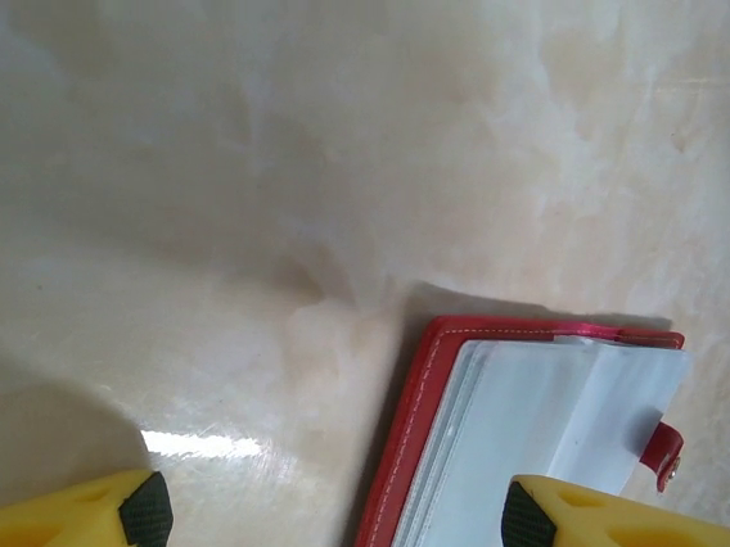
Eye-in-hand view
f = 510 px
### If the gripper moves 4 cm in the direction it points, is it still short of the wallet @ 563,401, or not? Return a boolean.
true

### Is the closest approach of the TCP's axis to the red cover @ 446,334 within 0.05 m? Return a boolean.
true

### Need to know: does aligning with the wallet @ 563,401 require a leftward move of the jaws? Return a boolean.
false

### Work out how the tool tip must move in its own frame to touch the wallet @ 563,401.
Move 0.072 m to the right, 0.023 m down and 0.062 m forward.

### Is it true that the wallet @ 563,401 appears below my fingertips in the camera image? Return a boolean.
False.

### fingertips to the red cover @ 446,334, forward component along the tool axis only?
The red cover @ 446,334: 0.036 m.

